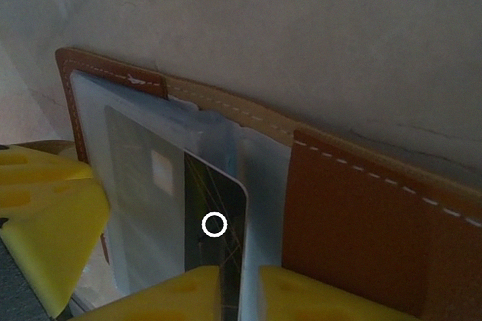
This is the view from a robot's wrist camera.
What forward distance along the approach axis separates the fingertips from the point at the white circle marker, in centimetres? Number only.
0.7
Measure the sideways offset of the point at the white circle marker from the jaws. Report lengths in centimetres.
left 0.6
